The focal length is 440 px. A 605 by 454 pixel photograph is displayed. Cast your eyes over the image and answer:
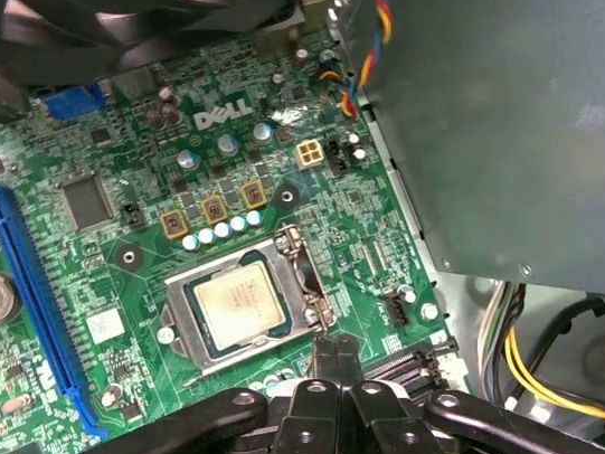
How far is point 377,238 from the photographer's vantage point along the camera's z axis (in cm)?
21.3

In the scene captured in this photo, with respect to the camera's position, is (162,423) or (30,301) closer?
(162,423)

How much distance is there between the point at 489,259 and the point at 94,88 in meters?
0.180

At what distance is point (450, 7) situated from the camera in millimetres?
134

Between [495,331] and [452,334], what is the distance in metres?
0.025

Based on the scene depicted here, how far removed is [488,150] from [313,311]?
0.344 ft

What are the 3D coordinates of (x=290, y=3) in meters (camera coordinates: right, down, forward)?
(-0.004, -0.075, 0.147)

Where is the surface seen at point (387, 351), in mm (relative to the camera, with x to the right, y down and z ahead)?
(41, 59, 211)

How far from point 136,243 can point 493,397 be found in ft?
0.596

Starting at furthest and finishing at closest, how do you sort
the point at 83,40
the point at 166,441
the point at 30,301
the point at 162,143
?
the point at 162,143 → the point at 30,301 → the point at 83,40 → the point at 166,441

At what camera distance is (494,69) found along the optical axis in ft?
0.415

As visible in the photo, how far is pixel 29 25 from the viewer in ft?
0.419

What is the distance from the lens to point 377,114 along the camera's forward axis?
0.726 feet

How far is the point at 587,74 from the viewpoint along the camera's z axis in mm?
97

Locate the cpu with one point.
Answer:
(238, 304)

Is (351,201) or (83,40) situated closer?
(83,40)

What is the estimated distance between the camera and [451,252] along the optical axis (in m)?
0.201

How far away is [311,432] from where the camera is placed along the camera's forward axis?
89 mm
